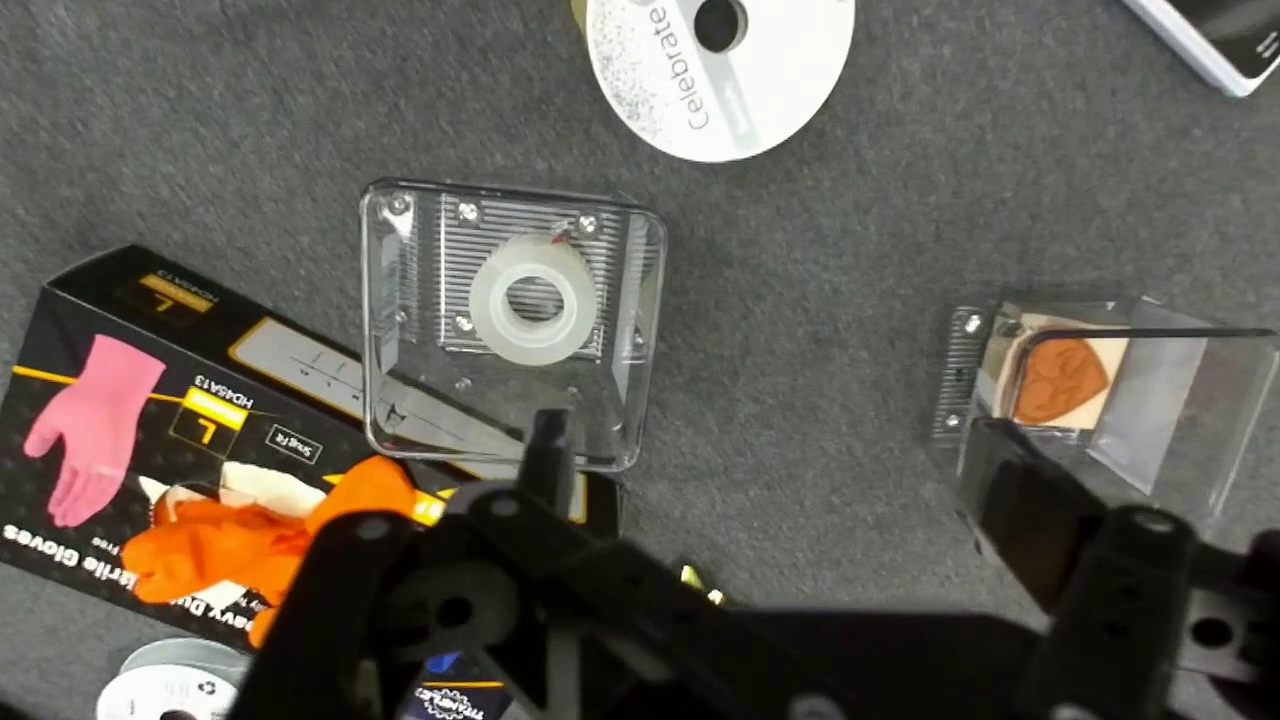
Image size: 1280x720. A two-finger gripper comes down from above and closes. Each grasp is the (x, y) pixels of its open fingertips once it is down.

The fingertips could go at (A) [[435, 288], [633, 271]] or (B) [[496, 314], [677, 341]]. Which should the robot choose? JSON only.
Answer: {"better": "A", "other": "finger_hits_object"}

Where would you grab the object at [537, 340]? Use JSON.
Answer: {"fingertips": [[451, 276], [619, 317]]}

